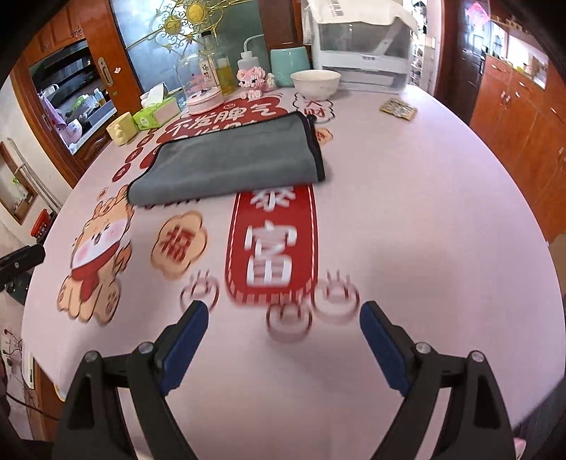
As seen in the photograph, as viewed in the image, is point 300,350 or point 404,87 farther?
point 404,87

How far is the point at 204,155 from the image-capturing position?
316 mm

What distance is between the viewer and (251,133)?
339mm

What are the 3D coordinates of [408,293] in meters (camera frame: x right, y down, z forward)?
(0.118, 0.047, 0.176)

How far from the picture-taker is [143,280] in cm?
21.9

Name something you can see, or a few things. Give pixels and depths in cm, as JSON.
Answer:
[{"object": "small packet", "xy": [398, 109], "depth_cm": 36.5}]

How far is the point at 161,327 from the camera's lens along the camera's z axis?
187 mm

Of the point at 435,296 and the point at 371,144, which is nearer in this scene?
the point at 435,296

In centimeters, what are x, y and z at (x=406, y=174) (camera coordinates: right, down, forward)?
(17.2, -9.5, 25.6)

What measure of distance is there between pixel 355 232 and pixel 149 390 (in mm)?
216

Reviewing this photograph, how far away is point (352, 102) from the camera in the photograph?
403 millimetres

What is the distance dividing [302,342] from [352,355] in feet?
0.143

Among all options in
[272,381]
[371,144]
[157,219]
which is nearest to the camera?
[272,381]

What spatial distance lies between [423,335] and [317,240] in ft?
0.470

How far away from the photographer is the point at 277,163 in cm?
25.6

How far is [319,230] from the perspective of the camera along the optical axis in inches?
8.85

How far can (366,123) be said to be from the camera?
341 mm

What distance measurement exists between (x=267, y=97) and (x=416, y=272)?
20.61 inches
